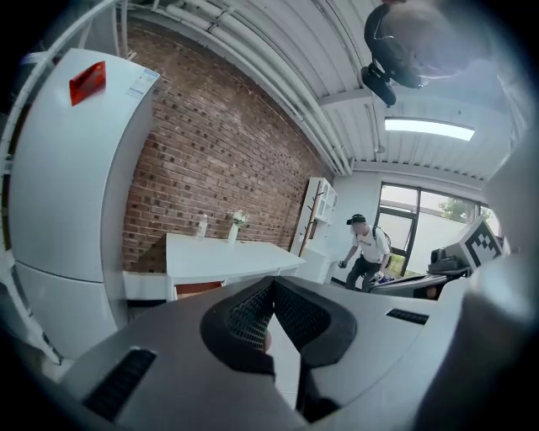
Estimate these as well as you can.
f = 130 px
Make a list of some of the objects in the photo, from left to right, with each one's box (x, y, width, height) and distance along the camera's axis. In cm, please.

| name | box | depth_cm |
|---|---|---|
| clear bottle | [196, 214, 12, 26] | 96.4 |
| white flower vase | [227, 224, 11, 21] | 114.7 |
| white shelf cabinet | [291, 178, 48, 105] | 167.5 |

